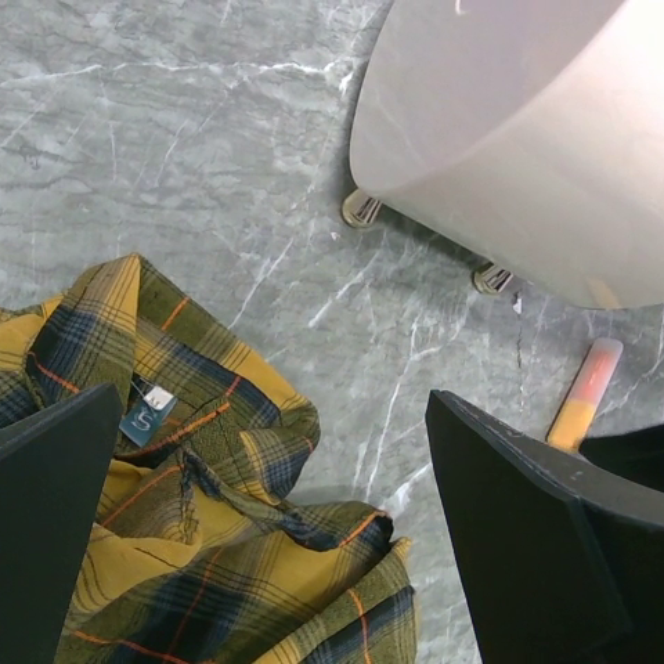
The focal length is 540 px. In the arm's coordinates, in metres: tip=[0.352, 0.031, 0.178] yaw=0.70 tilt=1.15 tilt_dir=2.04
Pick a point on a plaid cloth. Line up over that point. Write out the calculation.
Plaid cloth: at (206, 567)
Going straight down, the gripper lands at: (182, 416)
Gap right in the picture ≈ 0.033 m
Gap up in the picture ≈ -0.074 m
Picture right, in the arm's axes = (cos(yaw), sin(yaw)) = (cos(0.70), sin(0.70)) = (0.765, 0.644)
Picture up, in the arm's axes = (-sin(yaw), cos(yaw)) = (-0.644, 0.765)
Move = gap right × picture right + gap up × picture up = 0.033 × (0.765, 0.644) + (-0.074) × (-0.644, 0.765) = (0.073, -0.035) m
New position = tip + move = (0.352, 0.031) + (0.073, -0.035) = (0.425, -0.004) m
Length of the move = √(0.073² + (-0.035)²) = 0.081 m
Lined up already (within 0.02 m)? 0.081 ≥ 0.02, so no
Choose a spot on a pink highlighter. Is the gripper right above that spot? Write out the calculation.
Pink highlighter: at (576, 415)
Going straight down, the gripper lands at: (182, 416)
Gap right in the picture ≈ 0.338 m
Gap up in the picture ≈ 0.016 m
Picture right, in the arm's axes = (cos(yaw), sin(yaw)) = (cos(0.70), sin(0.70)) = (0.765, 0.644)
Picture up, in the arm's axes = (-sin(yaw), cos(yaw)) = (-0.644, 0.765)
Move = gap right × picture right + gap up × picture up = 0.338 × (0.765, 0.644) + 0.016 × (-0.644, 0.765) = (0.248, 0.230) m
New position = tip + move = (0.352, 0.031) + (0.248, 0.230) = (0.600, 0.261) m
Length of the move = √(0.248² + 0.230²) = 0.338 m
Lined up (within 0.02 m)? 0.338 ≥ 0.02, so no
